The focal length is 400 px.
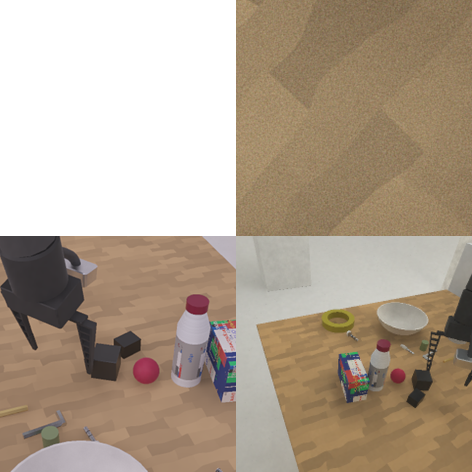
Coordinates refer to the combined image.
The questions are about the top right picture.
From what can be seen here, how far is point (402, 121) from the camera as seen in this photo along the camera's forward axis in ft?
0.43

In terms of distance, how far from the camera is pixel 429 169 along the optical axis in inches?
5.14

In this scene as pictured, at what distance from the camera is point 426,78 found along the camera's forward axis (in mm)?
128

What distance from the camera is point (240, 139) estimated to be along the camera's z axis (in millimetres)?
135

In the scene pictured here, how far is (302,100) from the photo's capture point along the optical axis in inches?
5.20

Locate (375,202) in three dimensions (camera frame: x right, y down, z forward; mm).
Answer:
(7, 28, 133)

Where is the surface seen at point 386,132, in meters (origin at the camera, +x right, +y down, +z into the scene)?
(0.011, 0.005, 0.131)

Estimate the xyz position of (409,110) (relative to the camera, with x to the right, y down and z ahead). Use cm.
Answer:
(1.8, -0.2, 12.9)

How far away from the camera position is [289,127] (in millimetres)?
133

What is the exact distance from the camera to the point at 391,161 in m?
0.13

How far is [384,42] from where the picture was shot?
128 mm

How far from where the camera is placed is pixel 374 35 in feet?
0.42
